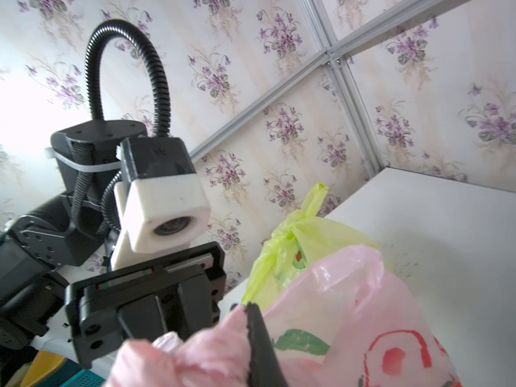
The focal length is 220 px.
How far must you still advance to be level with the yellow-green bag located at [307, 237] in inches? Tell me briefly.
Approximately 9.5in.

The yellow-green bag, relative to the gripper: left side or right side? Tell me briefly.
I'd say right.

